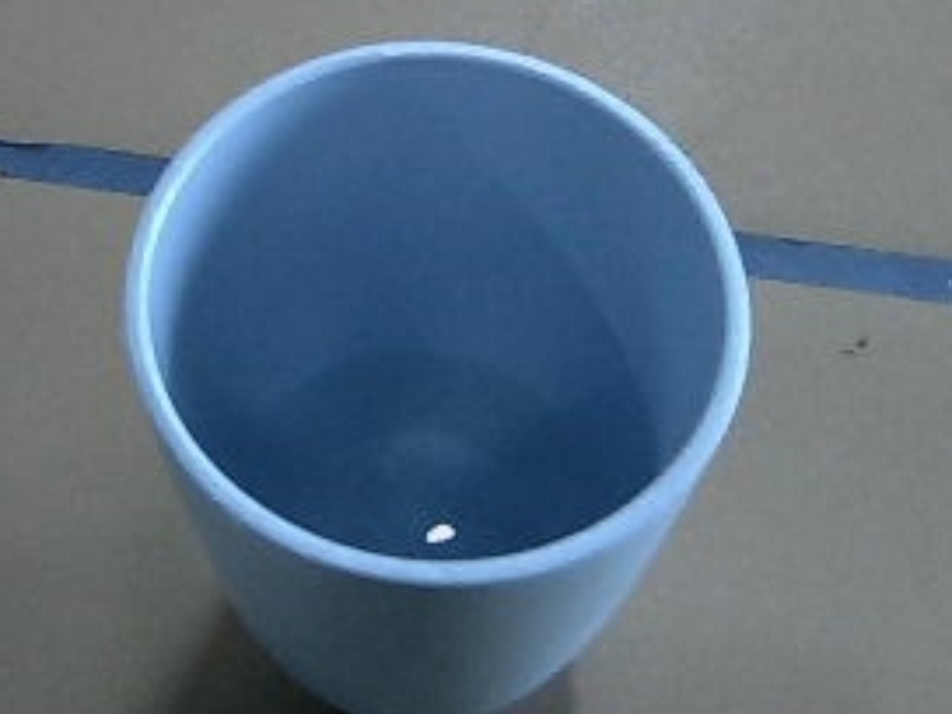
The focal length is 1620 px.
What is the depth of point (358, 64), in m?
0.226
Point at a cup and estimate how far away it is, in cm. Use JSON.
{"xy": [442, 295], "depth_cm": 27.0}
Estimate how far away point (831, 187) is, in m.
0.336
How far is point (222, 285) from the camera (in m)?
0.247
